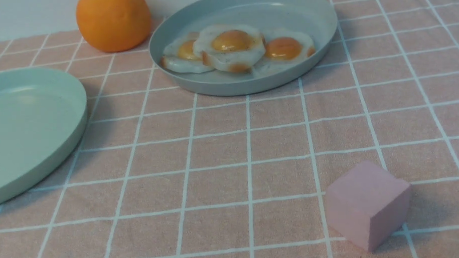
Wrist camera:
Suppose the pink block at column 367, row 197 is dragged straight away from the fried egg at column 229, row 49. Which way does it move in the camera's view, right or left? Answer in JSON. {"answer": "right"}
If the column index for the fried egg at column 229, row 49 were accidentally copied from the pink block at column 367, row 197, would it be too small or too large, with columns numbered left to right? Answer in JSON. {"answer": "too large"}
